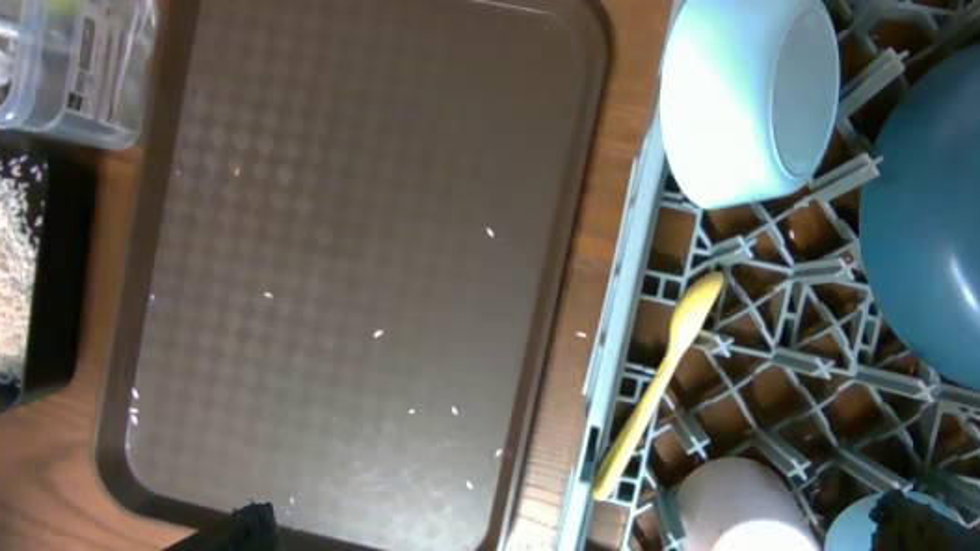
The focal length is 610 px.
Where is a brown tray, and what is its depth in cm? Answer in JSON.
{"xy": [370, 123], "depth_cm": 40.9}
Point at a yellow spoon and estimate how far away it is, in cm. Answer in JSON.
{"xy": [701, 296], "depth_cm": 36.0}
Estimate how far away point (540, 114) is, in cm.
40.0
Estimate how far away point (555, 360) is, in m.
0.41
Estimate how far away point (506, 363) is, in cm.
40.9
